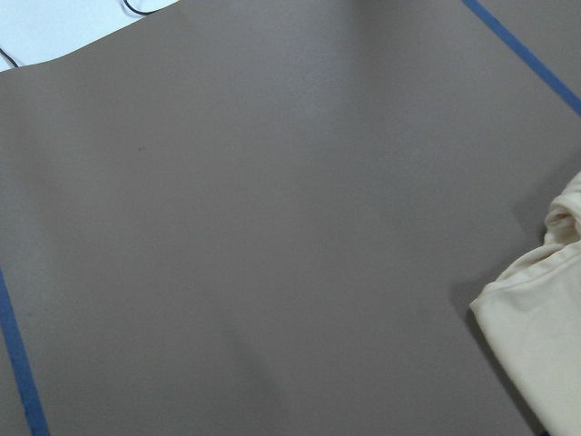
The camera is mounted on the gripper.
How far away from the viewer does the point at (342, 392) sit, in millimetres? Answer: Depth: 238 millimetres.
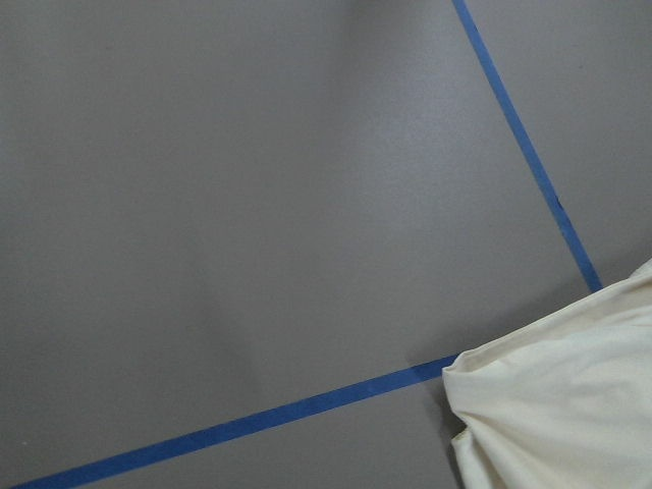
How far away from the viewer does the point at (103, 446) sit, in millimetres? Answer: Depth: 271 millimetres.
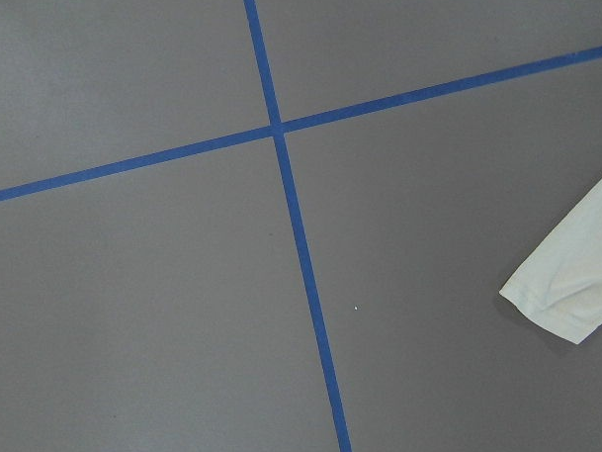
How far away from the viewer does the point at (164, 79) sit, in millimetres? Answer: Depth: 430 millimetres.
